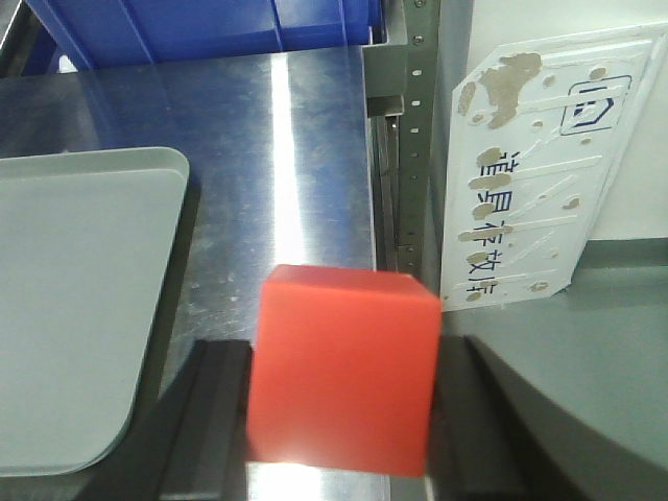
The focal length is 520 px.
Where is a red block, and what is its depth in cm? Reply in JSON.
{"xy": [344, 362], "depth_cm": 9.0}
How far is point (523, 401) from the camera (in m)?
0.082
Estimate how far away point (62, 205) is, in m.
0.395
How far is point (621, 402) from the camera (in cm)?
100.5
